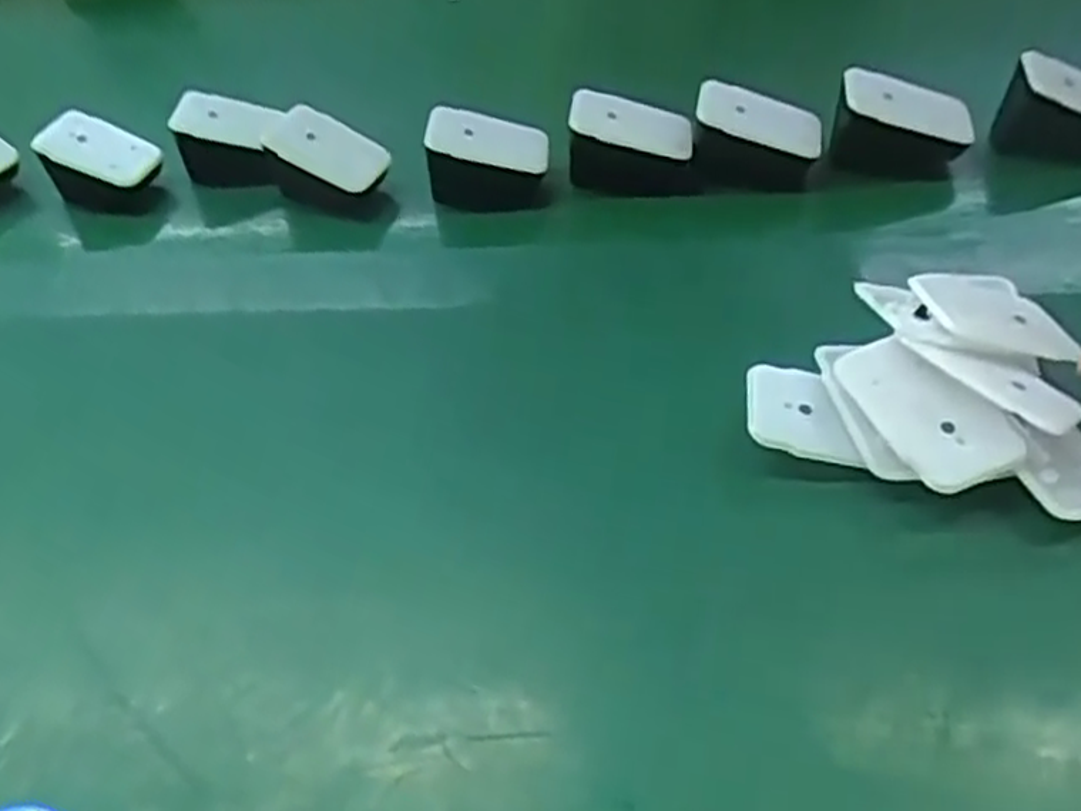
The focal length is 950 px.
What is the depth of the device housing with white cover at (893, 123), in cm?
52.3
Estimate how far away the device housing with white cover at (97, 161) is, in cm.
57.9
